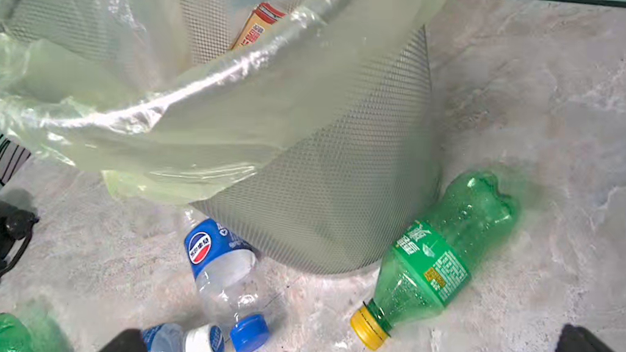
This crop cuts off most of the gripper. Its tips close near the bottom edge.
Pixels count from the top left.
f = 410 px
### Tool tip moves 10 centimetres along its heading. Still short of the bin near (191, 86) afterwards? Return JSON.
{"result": false}

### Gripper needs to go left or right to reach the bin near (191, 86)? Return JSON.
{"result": "left"}

